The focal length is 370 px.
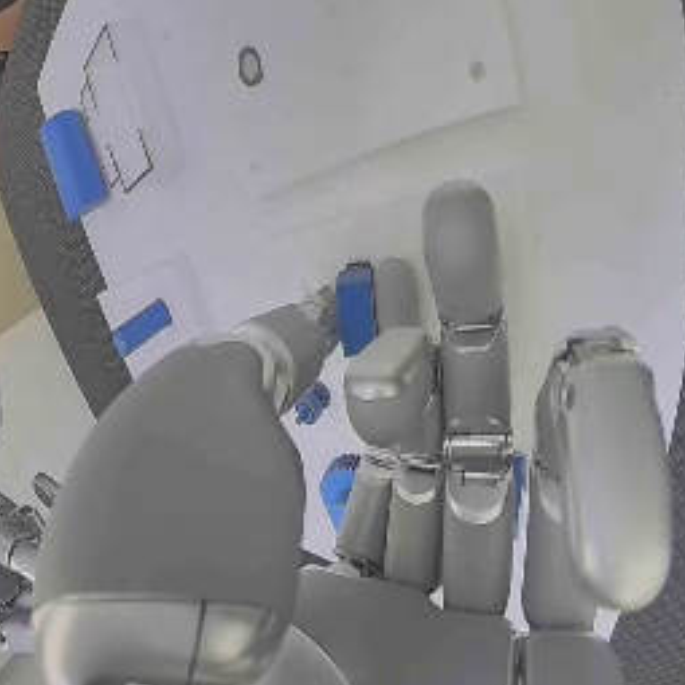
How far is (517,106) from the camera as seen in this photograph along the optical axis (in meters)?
0.089

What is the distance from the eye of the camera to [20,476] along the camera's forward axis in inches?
38.22

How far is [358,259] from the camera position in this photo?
0.470ft

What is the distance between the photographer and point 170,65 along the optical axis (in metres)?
0.152

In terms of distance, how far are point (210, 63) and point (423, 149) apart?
99mm

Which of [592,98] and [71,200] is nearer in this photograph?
[592,98]

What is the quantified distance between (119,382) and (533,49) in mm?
475

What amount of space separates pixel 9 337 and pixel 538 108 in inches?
60.93

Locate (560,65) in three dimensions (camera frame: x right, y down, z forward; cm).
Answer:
(6.1, -6.2, 8.1)

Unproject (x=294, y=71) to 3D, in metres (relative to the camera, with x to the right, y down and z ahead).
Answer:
(-0.017, -0.079, 0.119)

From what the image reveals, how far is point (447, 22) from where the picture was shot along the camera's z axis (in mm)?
89

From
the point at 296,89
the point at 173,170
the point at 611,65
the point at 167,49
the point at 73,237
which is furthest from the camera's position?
the point at 73,237

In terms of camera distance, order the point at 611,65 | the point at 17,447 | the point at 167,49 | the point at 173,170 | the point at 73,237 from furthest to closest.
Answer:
the point at 17,447 → the point at 73,237 → the point at 173,170 → the point at 167,49 → the point at 611,65

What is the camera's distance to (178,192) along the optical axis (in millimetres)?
189

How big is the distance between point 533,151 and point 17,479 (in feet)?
5.140

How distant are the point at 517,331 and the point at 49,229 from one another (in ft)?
1.626

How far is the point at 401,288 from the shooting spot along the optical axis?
0.421ft

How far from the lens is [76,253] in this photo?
0.327 metres

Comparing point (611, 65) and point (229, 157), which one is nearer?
point (611, 65)

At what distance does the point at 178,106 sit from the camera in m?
0.160

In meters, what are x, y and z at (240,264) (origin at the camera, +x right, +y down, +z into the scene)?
(-0.053, -0.033, 0.185)

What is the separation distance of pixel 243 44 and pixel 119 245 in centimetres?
19.4

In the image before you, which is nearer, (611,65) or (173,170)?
(611,65)
